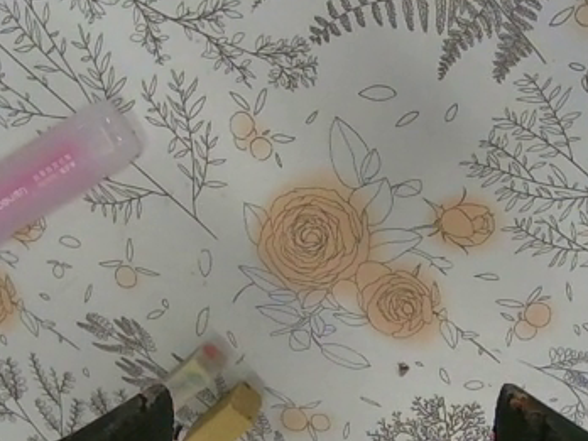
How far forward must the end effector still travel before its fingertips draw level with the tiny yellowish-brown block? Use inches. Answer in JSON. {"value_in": 2}
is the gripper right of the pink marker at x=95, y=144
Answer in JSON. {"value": true}
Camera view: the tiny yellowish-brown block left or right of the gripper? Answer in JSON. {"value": "left"}
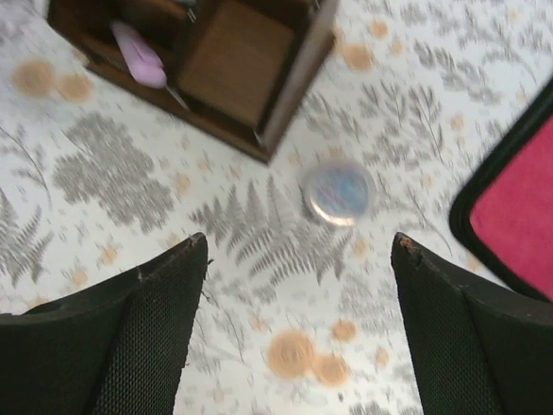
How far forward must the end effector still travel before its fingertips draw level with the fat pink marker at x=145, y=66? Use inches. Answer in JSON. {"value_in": 6}
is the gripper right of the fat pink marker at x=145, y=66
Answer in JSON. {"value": true}
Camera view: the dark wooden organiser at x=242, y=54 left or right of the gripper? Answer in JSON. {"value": "left"}
